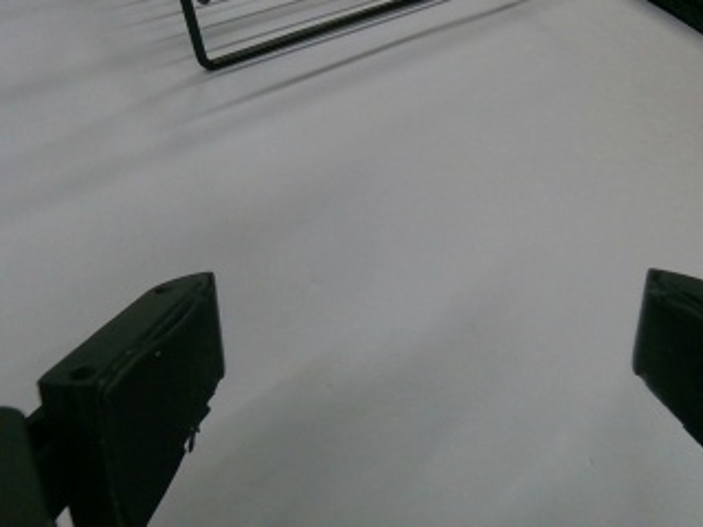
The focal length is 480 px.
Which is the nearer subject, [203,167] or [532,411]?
[532,411]

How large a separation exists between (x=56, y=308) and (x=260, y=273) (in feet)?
0.197

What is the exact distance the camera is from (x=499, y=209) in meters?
0.173

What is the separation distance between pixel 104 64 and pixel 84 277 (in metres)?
0.113

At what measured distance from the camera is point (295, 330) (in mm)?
143

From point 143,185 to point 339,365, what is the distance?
0.098 metres

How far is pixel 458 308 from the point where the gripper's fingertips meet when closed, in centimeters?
4.1

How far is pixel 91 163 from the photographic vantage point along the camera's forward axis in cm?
17.9

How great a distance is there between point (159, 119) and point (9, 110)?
0.058 metres

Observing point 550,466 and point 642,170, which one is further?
point 642,170

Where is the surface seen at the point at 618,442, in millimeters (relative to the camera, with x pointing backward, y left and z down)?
(-126, -73, 49)

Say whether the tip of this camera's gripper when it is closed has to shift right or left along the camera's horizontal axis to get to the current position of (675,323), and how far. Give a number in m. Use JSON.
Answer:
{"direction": "right", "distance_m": 0.037}

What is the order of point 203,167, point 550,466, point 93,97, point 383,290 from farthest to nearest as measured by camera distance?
point 93,97
point 203,167
point 383,290
point 550,466

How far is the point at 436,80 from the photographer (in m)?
0.217

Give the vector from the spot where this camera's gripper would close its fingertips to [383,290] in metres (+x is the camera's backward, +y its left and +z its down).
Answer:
(-0.039, 0.006, 0.001)

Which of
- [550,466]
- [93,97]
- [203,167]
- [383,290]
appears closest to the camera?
[550,466]

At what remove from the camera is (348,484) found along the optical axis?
0.119 meters

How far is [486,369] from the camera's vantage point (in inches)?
5.41

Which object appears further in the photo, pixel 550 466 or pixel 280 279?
pixel 280 279

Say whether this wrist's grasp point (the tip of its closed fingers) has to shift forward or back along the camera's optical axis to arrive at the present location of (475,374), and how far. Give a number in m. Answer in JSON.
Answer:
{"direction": "forward", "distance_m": 0.024}

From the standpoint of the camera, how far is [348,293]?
151 mm

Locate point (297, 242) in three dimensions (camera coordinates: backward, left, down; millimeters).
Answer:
(-162, 18, -7)

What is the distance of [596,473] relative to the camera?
12.1cm

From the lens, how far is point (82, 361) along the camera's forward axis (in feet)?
0.212

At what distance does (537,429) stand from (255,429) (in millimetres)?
76

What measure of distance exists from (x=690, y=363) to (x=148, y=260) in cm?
14.6

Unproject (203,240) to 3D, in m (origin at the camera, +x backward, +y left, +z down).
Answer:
(-0.161, 0.049, -0.008)
